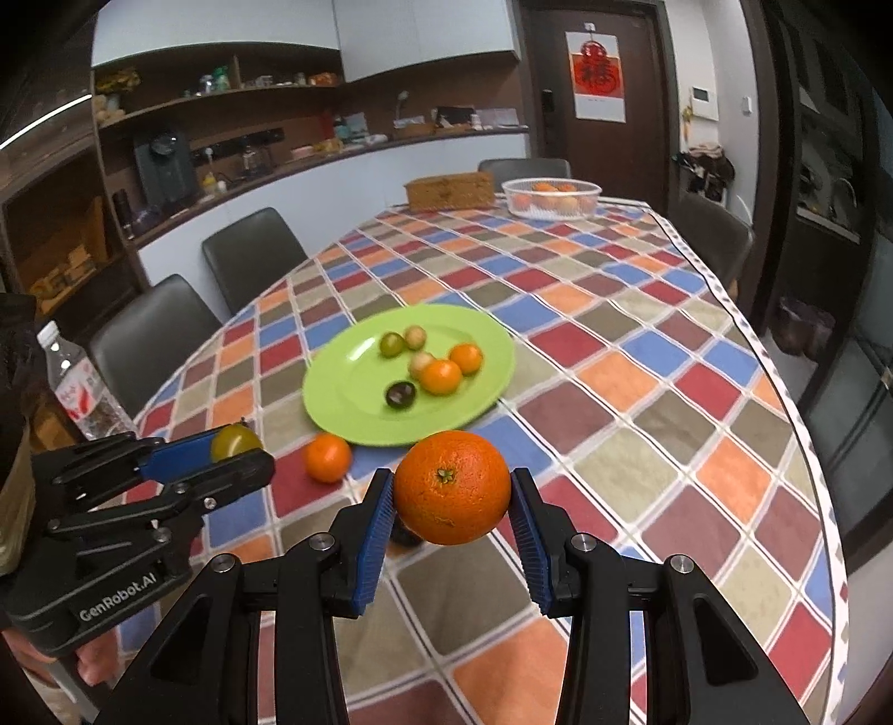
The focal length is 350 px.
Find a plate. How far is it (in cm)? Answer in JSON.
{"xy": [349, 378], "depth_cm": 36.4}
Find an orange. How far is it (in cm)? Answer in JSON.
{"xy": [451, 482], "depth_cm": 10.4}
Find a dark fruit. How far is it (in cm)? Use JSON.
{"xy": [401, 394], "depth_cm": 30.6}
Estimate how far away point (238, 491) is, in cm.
11.8
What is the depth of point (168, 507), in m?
0.079
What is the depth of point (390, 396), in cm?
30.6
